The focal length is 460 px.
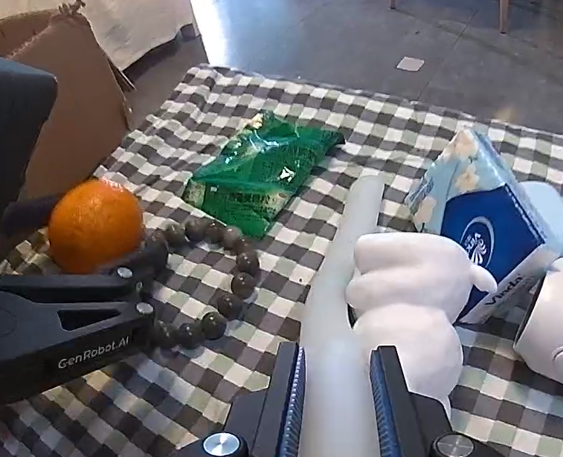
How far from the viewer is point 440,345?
0.437 feet

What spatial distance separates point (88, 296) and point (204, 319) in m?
0.056

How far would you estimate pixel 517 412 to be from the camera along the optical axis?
0.499 feet

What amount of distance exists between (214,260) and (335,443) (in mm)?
150

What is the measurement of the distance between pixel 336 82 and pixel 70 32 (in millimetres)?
1134

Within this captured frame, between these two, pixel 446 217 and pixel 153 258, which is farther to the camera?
pixel 153 258

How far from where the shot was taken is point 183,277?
234 mm

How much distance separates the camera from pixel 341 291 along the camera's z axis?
160 mm

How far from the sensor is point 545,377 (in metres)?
0.158

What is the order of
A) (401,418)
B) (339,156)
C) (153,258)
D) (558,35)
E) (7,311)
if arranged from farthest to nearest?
1. (558,35)
2. (339,156)
3. (153,258)
4. (7,311)
5. (401,418)

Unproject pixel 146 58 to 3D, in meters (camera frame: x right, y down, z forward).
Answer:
(-0.546, -0.667, 1.675)

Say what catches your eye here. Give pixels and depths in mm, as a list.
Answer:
- white tube (341,395): 110 mm
- blue tissue pack (486,209): 172 mm

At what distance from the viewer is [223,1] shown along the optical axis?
2.030 meters

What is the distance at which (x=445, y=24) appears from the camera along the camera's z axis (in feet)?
4.860

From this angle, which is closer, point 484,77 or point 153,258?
point 153,258

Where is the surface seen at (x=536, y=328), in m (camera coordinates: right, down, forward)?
(0.091, 0.036, 0.144)

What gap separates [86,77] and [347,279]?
23.6cm

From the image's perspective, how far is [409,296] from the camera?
0.149 m
